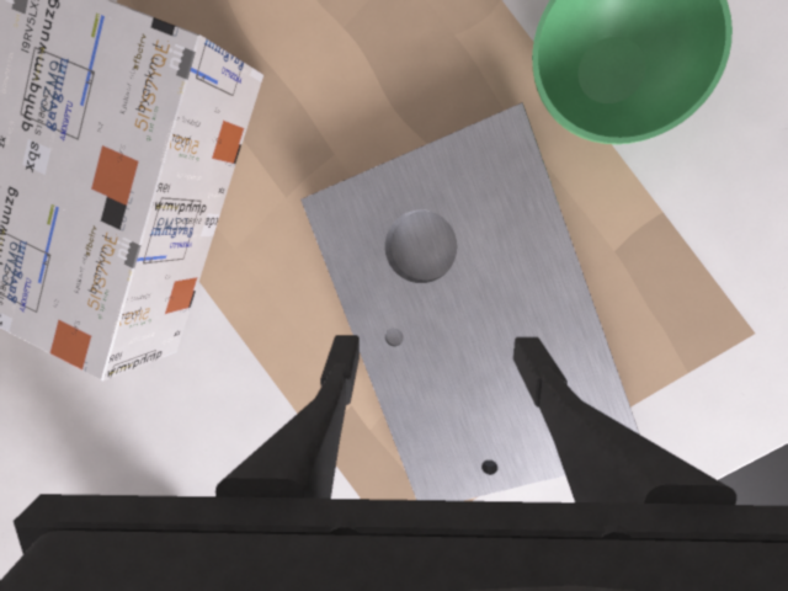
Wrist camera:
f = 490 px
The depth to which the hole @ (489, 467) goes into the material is 11mm.
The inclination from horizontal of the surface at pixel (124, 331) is 90°.
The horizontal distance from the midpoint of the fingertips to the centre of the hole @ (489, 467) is 114mm.
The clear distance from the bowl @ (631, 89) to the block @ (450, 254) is 10mm.
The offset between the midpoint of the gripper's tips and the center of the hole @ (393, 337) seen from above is 56mm.
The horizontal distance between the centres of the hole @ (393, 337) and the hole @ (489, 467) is 100mm.
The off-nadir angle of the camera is 15°.
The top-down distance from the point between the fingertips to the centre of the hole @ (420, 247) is 36mm.
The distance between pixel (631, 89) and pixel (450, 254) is 136mm.
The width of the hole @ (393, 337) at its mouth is 12mm.
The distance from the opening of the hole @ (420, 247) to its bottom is 18mm.
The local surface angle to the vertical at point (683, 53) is 43°.
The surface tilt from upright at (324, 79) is 90°.
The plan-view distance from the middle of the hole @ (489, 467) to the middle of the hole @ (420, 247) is 142mm.
